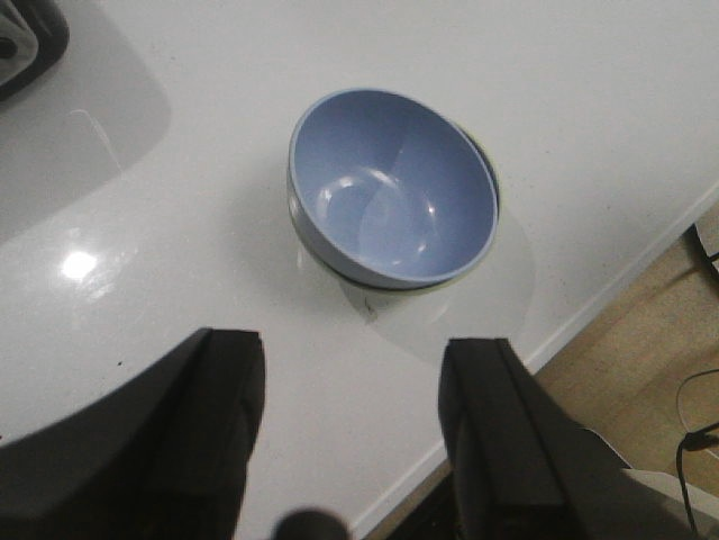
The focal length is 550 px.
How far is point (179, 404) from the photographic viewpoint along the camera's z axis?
9.1cm

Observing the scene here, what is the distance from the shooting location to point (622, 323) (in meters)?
1.21

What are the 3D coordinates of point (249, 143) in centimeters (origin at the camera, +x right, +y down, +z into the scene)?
(-8.3, -7.6, 41.2)

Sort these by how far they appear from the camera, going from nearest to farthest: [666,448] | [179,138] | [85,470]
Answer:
[85,470]
[179,138]
[666,448]

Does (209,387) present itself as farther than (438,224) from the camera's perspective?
No

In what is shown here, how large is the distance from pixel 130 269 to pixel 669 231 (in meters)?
0.38

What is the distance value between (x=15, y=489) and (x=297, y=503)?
0.941 feet

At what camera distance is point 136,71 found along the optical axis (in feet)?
1.41

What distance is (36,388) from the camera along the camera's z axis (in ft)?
1.11

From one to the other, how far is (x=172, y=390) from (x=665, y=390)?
1.29m

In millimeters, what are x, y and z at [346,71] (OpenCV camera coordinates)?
(-11, -139, 443)

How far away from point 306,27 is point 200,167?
0.15m

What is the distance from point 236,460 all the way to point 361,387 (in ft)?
0.88

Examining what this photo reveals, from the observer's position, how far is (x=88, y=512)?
0.07m

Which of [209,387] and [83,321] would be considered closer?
[209,387]

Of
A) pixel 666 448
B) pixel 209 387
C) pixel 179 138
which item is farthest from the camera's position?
pixel 666 448

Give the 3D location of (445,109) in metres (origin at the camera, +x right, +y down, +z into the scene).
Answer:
(0.067, -0.106, 0.435)

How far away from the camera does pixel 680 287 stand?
1246 mm

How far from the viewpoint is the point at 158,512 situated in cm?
7.7

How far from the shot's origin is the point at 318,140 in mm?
349

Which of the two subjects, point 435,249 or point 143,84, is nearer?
point 435,249

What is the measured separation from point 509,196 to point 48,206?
0.33 m

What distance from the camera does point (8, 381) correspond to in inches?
13.34
